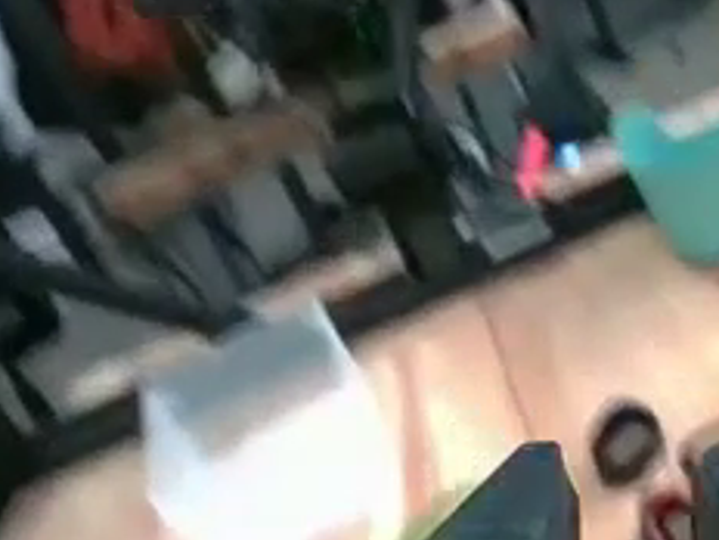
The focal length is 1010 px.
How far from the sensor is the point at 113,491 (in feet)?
2.397

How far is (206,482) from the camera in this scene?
21.19 inches

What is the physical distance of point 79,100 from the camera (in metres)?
2.018

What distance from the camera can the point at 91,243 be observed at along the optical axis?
1979 mm

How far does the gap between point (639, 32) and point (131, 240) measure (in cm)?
307.6

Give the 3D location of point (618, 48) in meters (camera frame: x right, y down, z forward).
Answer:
(1.120, -0.958, 4.273)

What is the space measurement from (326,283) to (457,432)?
1.120ft

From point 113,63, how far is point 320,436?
1602mm

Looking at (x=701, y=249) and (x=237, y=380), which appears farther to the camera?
(x=237, y=380)

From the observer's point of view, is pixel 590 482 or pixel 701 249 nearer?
pixel 590 482

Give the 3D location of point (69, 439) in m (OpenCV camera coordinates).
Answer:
(-0.213, 0.129, 0.807)

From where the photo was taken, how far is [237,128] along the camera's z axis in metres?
1.841

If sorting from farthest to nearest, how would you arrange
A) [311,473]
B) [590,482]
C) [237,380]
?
[237,380] → [311,473] → [590,482]

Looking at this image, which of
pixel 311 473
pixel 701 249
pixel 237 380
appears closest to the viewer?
pixel 311 473

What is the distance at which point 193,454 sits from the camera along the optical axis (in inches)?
26.92

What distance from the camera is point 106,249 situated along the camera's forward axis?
77.63 inches

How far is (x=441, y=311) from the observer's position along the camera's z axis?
75.4 centimetres

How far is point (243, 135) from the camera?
5.927ft

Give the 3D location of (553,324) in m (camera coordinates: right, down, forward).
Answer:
(0.128, 0.035, 0.650)

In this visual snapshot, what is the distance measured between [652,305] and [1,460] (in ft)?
1.616

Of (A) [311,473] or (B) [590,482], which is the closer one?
(B) [590,482]

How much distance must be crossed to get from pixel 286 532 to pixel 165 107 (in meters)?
1.598

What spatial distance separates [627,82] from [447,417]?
3555 millimetres
